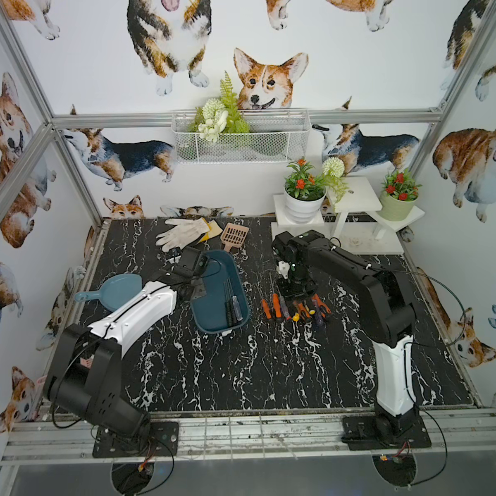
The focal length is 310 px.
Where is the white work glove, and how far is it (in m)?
(186, 230), 1.176 m
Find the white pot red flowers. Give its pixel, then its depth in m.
(304, 192), 0.889 m
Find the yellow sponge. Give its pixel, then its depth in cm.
(213, 228), 119.2 cm
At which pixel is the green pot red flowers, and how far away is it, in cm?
(399, 197), 93.9 cm
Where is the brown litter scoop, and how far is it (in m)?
(235, 236), 1.182 m
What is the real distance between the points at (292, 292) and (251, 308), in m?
0.18
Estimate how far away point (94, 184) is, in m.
1.14
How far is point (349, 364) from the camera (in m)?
0.87
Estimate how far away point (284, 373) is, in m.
0.86
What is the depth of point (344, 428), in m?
0.76
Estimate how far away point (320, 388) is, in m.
0.83
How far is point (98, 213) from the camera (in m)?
1.24
